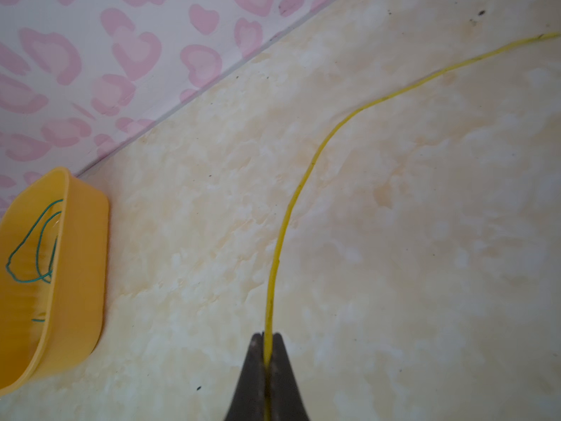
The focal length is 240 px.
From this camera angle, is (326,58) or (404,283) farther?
(326,58)

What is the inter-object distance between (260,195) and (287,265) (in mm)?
75

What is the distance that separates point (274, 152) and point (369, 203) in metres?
0.111

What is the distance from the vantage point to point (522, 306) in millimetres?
156

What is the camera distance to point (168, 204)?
29.7cm

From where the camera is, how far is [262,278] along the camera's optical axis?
0.723 feet

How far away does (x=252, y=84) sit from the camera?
309mm

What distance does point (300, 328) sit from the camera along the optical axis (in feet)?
0.641

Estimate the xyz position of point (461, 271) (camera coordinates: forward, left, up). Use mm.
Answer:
(171, -123, -39)

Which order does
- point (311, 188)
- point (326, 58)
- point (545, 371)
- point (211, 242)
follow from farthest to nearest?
point (326, 58) → point (211, 242) → point (311, 188) → point (545, 371)

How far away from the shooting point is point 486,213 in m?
0.177

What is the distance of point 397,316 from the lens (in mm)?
176

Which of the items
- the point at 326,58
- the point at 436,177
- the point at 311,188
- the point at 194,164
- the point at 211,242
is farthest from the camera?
the point at 194,164

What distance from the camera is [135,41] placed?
11.78 inches

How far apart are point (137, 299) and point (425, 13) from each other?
0.418m

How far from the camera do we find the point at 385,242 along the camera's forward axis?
0.636 feet

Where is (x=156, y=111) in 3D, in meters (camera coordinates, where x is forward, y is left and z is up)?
(0.384, 0.208, 0.153)

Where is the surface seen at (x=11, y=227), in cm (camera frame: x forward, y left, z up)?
(32.5, 39.9, -2.4)

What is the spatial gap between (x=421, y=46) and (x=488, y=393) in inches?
10.33

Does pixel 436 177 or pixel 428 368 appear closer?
pixel 428 368

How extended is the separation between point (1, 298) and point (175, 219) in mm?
264

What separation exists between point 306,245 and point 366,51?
0.204 m
